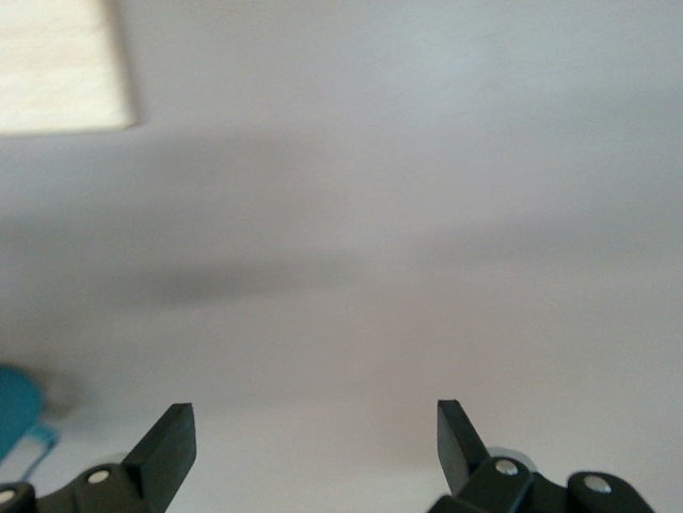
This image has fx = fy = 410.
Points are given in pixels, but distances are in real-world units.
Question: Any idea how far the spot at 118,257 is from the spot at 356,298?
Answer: approximately 20.5 centimetres

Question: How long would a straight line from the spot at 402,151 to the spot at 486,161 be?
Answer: approximately 7.0 centimetres

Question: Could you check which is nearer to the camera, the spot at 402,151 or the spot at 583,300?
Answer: the spot at 402,151

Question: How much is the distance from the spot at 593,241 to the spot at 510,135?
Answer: approximately 12.7 centimetres

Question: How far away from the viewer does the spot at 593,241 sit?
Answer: approximately 36.6 centimetres

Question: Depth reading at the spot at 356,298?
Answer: approximately 37.0 centimetres

